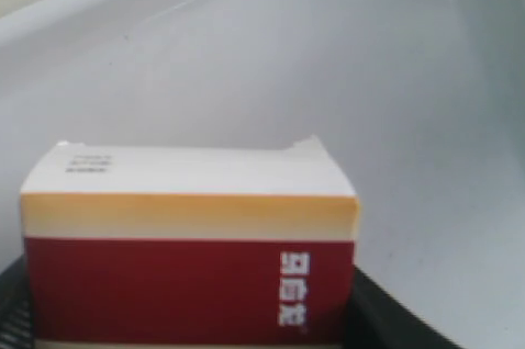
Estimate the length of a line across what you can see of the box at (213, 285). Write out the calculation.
Physical size: about 5.6 cm
Edges: (31, 288), (349, 284)
Size in pixels = sqrt((349 - 31)^2 + (288 - 284)^2) = 318 px
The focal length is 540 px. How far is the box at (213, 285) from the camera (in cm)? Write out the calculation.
Distance = focal length * physical size / size in pixels = 540 * 5.6 / 318 = 9.5 cm
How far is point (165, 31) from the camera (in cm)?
16.3
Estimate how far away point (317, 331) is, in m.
0.09
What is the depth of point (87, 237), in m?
0.09
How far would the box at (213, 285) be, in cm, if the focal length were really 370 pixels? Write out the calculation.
Distance = focal length * physical size / size in pixels = 370 * 5.6 / 318 = 6.5 cm
